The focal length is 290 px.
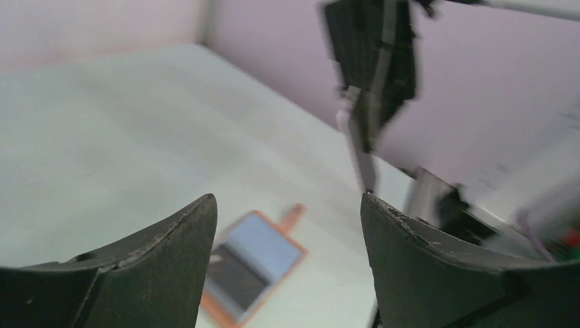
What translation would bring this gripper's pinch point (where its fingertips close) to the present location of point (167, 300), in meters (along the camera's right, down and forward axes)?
(-0.037, 0.024, -0.059)

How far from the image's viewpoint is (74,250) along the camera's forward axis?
13.15 inches

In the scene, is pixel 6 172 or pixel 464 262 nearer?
pixel 464 262

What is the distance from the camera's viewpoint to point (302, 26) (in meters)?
0.738

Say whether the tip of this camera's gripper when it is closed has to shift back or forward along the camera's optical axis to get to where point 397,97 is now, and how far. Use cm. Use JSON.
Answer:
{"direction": "forward", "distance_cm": 11.5}

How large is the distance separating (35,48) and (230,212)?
0.448m

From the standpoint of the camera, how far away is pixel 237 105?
0.676 metres

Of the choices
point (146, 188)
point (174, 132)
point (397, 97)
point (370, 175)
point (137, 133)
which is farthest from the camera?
point (174, 132)

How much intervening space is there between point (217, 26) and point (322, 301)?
781 millimetres

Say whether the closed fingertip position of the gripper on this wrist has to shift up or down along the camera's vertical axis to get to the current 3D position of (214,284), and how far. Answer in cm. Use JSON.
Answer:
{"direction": "down", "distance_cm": 12.6}

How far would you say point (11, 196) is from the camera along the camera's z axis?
35.3 centimetres

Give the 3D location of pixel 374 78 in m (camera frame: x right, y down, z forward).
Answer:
(0.065, -0.068, 0.230)

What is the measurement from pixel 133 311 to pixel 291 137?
600 millimetres

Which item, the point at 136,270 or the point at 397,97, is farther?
the point at 397,97

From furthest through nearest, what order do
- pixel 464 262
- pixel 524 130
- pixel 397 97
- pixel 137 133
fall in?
pixel 524 130 > pixel 137 133 > pixel 397 97 > pixel 464 262

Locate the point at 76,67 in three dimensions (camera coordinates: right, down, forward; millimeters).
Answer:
(-420, -190, 569)

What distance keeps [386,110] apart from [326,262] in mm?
274

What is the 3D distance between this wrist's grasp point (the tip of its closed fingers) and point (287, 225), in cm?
32.8

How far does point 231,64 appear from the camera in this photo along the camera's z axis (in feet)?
2.702

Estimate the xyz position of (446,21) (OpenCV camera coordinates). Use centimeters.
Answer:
(31.8, -29.6, 59.9)

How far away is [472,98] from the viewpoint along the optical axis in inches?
25.39

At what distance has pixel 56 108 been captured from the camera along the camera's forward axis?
1.567 ft

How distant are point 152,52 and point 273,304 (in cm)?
65.3

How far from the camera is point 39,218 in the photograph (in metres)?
0.346

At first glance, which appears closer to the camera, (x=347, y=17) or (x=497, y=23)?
(x=347, y=17)

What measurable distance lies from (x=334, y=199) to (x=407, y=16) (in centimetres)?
36.7

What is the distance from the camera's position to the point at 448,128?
2.287 ft
